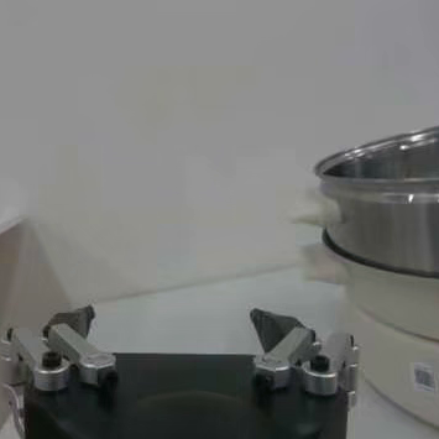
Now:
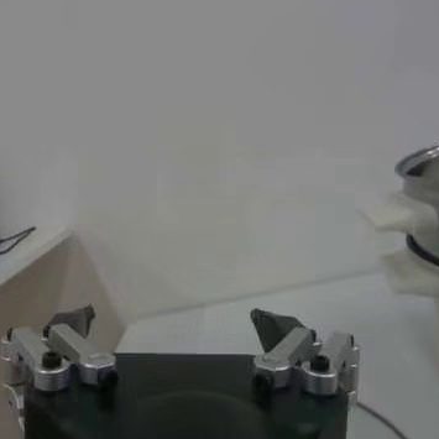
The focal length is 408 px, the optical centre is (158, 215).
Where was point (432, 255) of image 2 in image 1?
[338, 247]
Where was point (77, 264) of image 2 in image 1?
[28, 249]
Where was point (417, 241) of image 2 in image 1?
[329, 234]
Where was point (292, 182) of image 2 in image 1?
[236, 176]
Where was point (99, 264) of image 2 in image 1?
[50, 250]
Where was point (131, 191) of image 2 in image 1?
[83, 179]
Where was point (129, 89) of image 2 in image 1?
[83, 79]
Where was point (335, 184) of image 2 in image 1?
[276, 180]
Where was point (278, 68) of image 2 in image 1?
[226, 67]
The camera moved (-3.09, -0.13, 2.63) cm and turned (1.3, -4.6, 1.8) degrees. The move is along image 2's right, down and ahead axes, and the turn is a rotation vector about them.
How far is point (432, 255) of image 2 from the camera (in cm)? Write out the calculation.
Same point in image 1: (338, 247)
Lens distortion: small
With the camera's turn undone = (338, 247) rotated by (-1.3, 4.6, -1.8) degrees = (380, 251)
Shift in x = 380 - 432 = -52 px
Pixels from centre = 380 - 158 = 222 px
Depth = (focal length * move right - pixels from centre * move ahead) / shift = (408 * (-3.09) - 222 * 2.63) / (-52) = (-1260.72 - 583.86) / (-52) = -1844.58 / (-52) = 35.5 cm
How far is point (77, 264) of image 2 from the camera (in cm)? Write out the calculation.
Same point in image 1: (28, 249)
Lens distortion: small
With the camera's turn undone = (28, 249) rotated by (-1.3, 4.6, -1.8) degrees = (64, 261)
Shift in x = 64 - 77 = -13 px
Pixels from centre = 64 - 158 = -94 px
Depth = (focal length * move right - pixels from centre * move ahead) / shift = (408 * (-3.09) - (-94) * 2.63) / (-13) = (-1260.72 - (-247.22)) / (-13) = -1013.5 / (-13) = 78.0 cm
